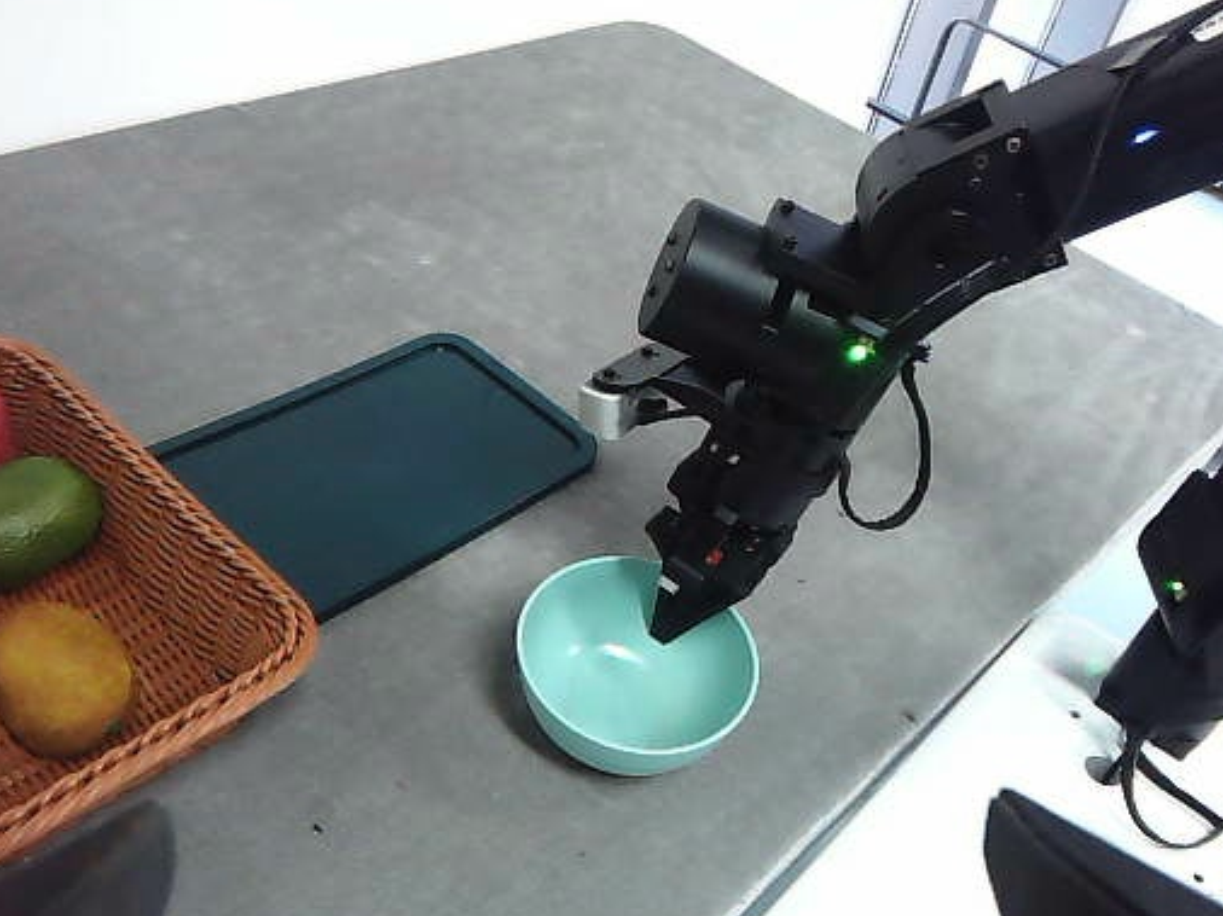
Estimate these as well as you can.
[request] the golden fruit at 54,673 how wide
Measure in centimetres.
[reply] Maybe 6.8 centimetres.
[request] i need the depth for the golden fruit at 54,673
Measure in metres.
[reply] The camera is 0.469 metres from the golden fruit at 54,673.
